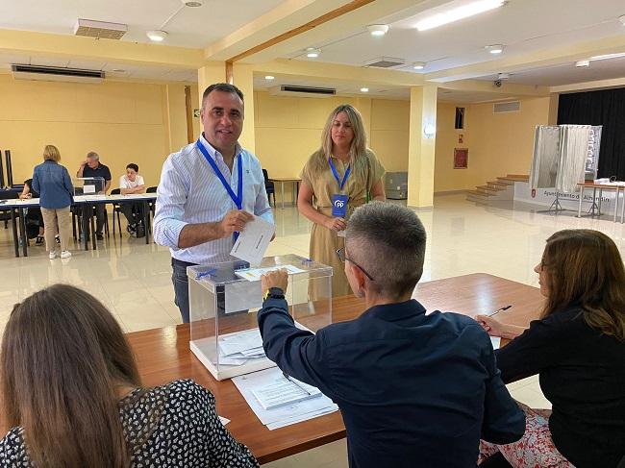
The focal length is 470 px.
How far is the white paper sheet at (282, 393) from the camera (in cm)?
143.1
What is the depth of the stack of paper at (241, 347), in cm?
163.4
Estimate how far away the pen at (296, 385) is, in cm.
149.0
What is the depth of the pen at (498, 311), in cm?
216.6
